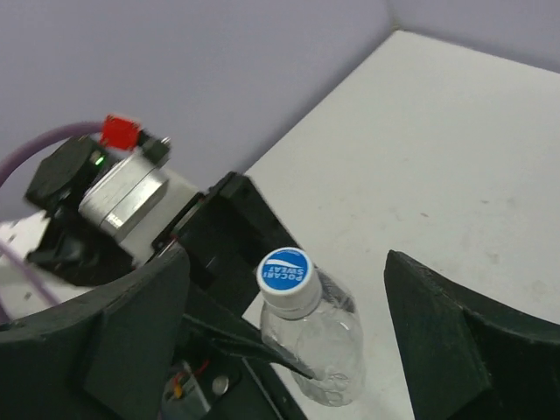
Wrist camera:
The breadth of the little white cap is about 2.8cm.
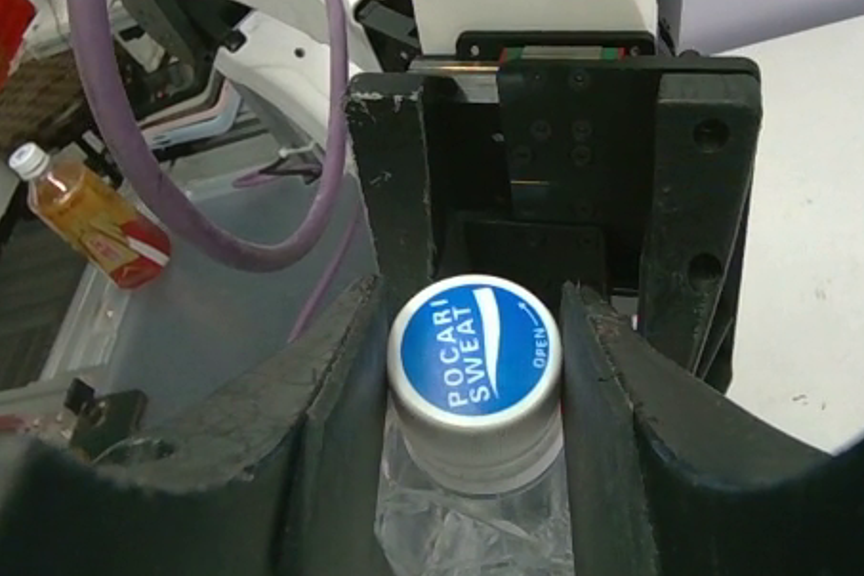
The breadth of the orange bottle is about 6.7cm.
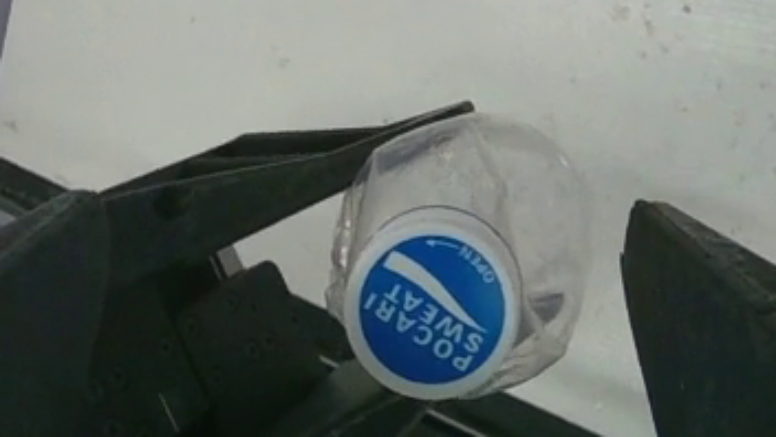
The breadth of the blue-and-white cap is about 2.8cm.
